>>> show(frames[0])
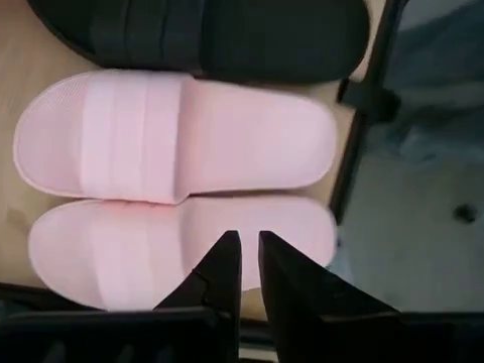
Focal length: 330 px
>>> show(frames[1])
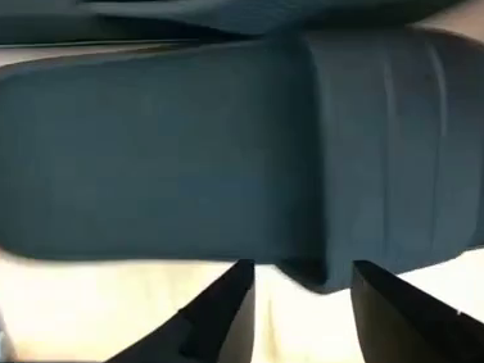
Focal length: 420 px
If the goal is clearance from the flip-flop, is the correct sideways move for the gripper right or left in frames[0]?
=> right
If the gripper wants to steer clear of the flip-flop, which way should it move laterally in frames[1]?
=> left
